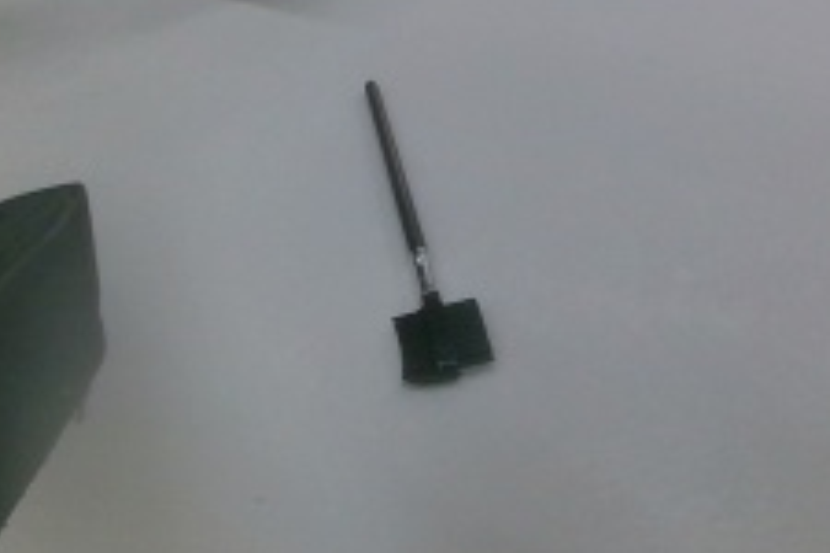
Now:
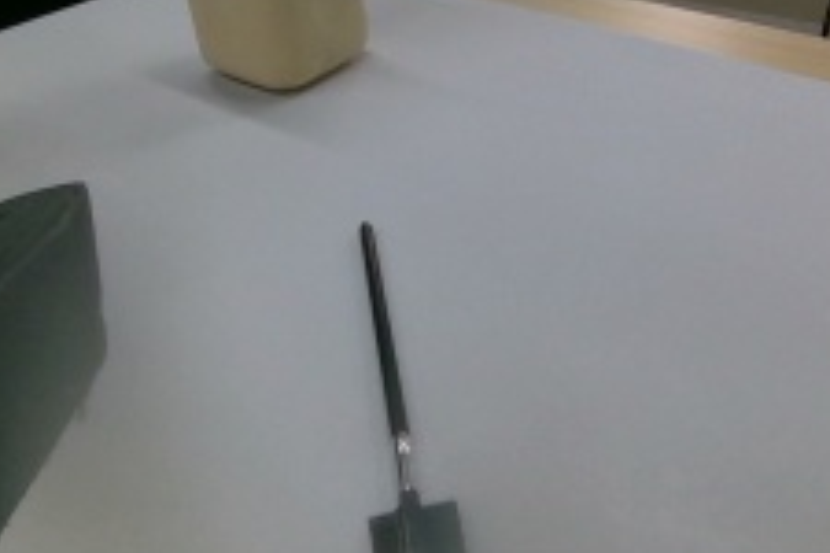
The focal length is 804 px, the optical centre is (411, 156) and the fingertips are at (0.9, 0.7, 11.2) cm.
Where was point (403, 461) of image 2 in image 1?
[422, 271]
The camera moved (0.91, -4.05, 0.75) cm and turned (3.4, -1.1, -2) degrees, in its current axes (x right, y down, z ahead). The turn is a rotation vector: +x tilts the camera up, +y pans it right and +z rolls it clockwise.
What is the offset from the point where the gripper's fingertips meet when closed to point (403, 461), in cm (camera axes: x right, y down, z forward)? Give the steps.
Match in image 1: (422, 271)
Lens distortion: small
Corrected for the turn = (422, 271) rotated by (-3.4, 1.1, 2) degrees = (433, 321)
Shift in y = 321 - 461 = -140 px
Pixels from centre = 321 - 156 = 165 px
Depth = (focal length * move down - pixels from centre * move ahead) / shift = (804 * (-4.05) - 165 * 0.75) / (-140) = (-3256.2 - 123.75) / (-140) = -3379.95 / (-140) = 24.1 cm
Right of the camera = (x - centre x) * depth / focal length = (403 - 411) * 24.1 / 804 = -0.2 cm
Down from the camera = (y - centre y) * depth / focal length = (461 - 156) * 24.1 / 804 = 9.1 cm
From the fingertips = (right, down, depth) - fingertips = (-0.2, 9.1, 24.1) - (0.9, 0.7, 11.2) = (-1.1, 8.4, 12.9) cm
Is that point where the fingertips would close? no
